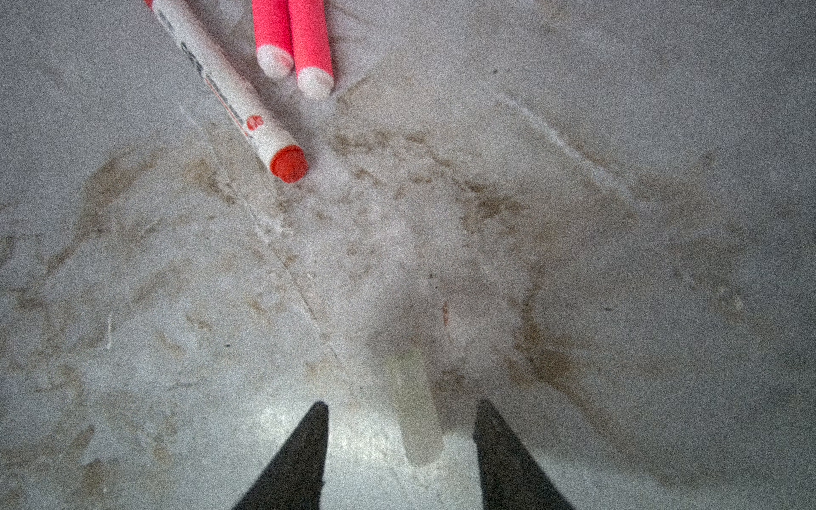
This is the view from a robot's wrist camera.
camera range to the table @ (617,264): 0.104 m
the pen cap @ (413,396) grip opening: 0.017 m
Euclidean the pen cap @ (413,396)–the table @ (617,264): 0.091 m
